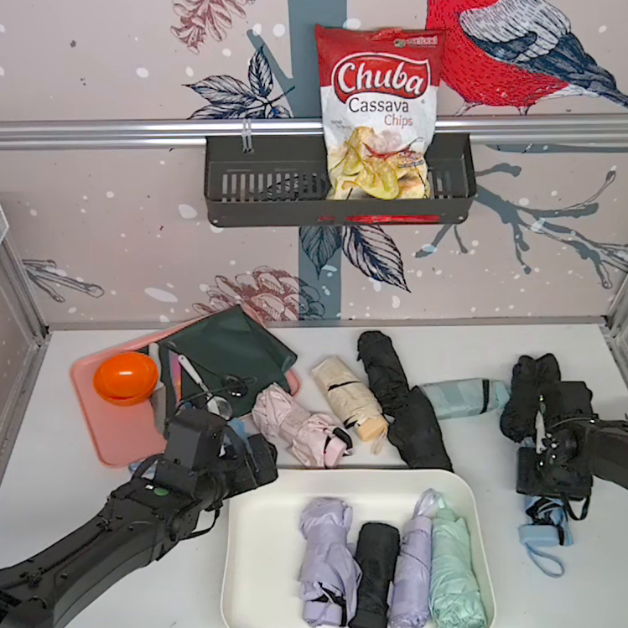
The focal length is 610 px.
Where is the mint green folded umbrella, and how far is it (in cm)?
(457, 609), 80.1 cm
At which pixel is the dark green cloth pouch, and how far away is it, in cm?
(230, 345), 119.6 cm
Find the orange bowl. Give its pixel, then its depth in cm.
(126, 379), 109.7 cm
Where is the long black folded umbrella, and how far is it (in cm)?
(414, 433), 101.0 cm
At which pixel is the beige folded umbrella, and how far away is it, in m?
(345, 396), 1.070 m
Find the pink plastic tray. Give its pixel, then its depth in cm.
(117, 433), 107.1 cm
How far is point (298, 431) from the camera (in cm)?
100.5
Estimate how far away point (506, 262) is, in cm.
119.9
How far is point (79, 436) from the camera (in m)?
1.063
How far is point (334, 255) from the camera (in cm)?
117.8
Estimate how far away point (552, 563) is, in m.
0.906
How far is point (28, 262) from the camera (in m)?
1.171
